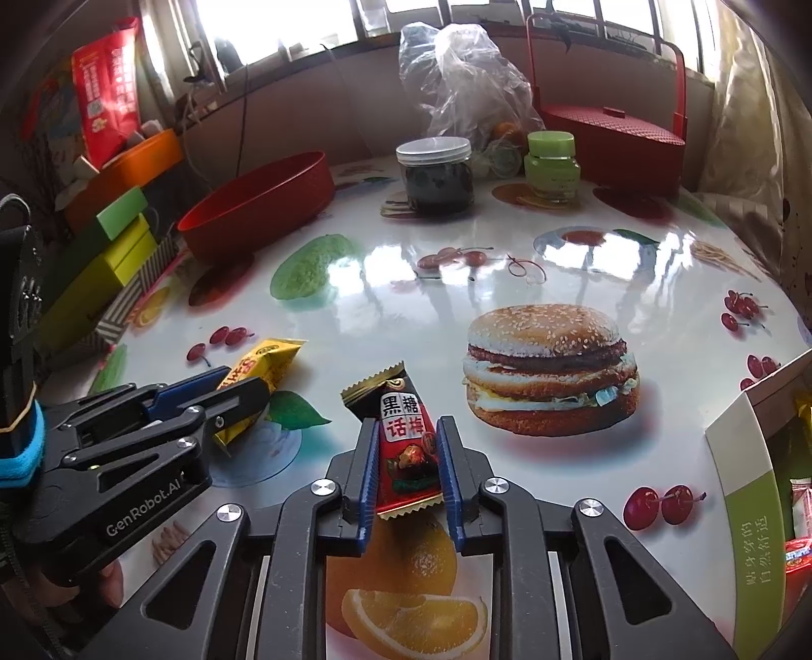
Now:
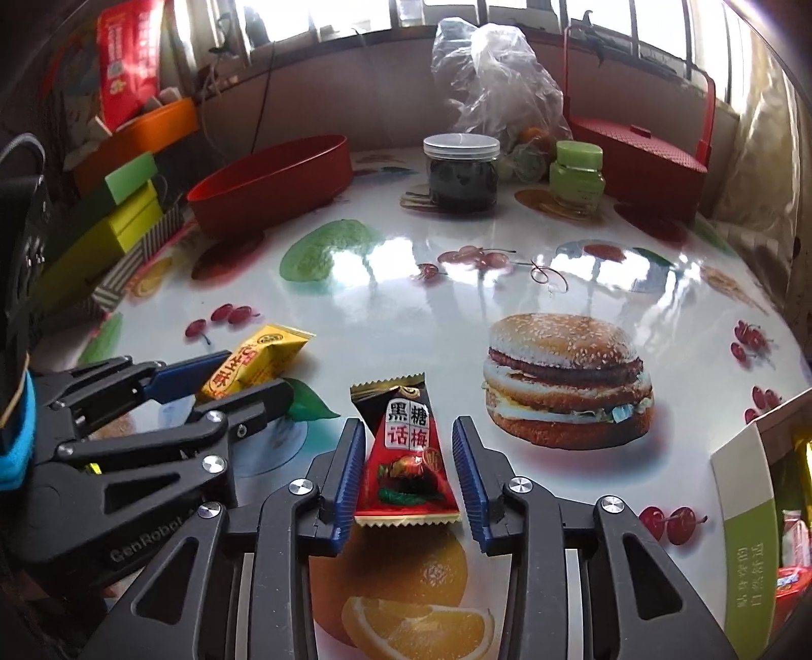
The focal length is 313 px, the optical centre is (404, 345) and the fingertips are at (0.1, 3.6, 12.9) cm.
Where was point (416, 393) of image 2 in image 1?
[401, 384]
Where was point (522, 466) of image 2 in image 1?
[503, 459]
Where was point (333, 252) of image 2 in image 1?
[318, 267]
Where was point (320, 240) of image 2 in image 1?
[306, 257]
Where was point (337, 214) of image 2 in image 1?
[321, 230]
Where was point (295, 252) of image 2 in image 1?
[283, 271]
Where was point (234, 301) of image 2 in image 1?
[230, 323]
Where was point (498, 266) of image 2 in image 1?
[477, 264]
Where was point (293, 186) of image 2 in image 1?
[277, 206]
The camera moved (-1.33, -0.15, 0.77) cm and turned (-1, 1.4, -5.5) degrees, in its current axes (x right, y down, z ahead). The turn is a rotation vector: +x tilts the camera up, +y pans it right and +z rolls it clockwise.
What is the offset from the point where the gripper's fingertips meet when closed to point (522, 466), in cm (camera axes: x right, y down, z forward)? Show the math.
Match in image 1: (503, 459)
Lens distortion: too large to triangulate
Depth by eye: about 11.5 cm
Right of the camera: about 4.8 cm
Down from the camera: about 5.0 cm
From the fingertips = (right, down, depth) - fingertips = (4.8, 5.0, 11.5) - (0.1, 3.6, 12.9) = (4.7, 1.4, -1.4) cm
Between the fingers? maybe
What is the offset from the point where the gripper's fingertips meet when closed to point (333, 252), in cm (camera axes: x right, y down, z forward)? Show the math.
Match in image 1: (318, 267)
Lens distortion: small
With the camera's turn undone = (318, 267) rotated by (1, -1.4, 5.5) degrees = (318, 252)
Parallax in x = 318 - 333 = -15 px
Pixels from centre = 318 - 404 = -86 px
Depth = (focal length * move right - pixels from centre * move ahead) / parallax = (313 * (-1.33) - (-86) * 0.77) / (-15) = (-416.29 - (-66.22)) / (-15) = -350.07 / (-15) = 23.3 cm
Right of the camera: about -5.6 cm
Down from the camera: about -7.3 cm
From the fingertips = (right, down, depth) - fingertips = (-5.6, -7.3, 23.3) - (0.1, 3.6, 12.9) = (-5.7, -10.9, 10.4) cm
Between the fingers? no
